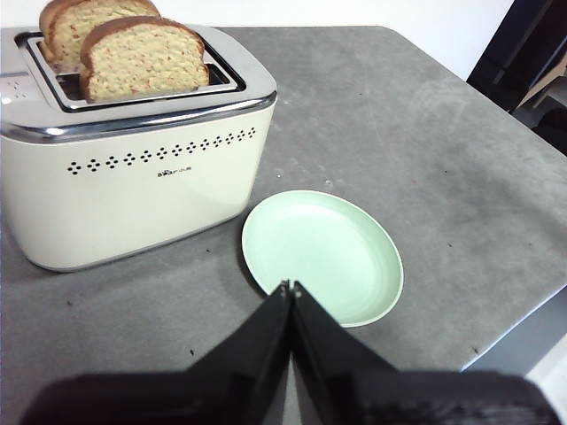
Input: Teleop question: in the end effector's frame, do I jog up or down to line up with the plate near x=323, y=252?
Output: down
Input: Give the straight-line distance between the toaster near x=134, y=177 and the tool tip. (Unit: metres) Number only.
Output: 0.253
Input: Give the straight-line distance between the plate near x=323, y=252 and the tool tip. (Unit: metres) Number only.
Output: 0.379
